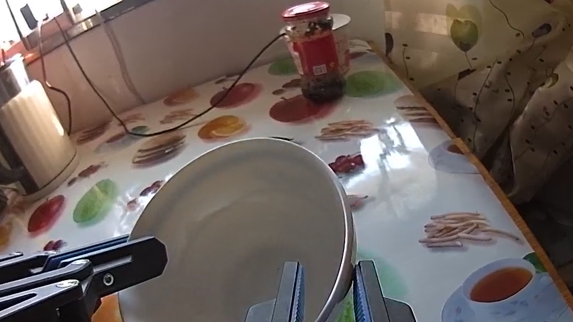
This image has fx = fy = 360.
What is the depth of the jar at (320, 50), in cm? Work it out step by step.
True span ≈ 6.7 cm
Edge pixels: (293, 59), (340, 45)
Apparent span = sqrt((340 - 293)^2 + (59 - 45)^2) = 49 px
Depth = focal length * true span / apparent span = 360 * 6.7 / 49 = 49.2 cm
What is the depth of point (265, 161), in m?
0.166
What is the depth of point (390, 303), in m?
0.096
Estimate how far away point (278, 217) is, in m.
0.164
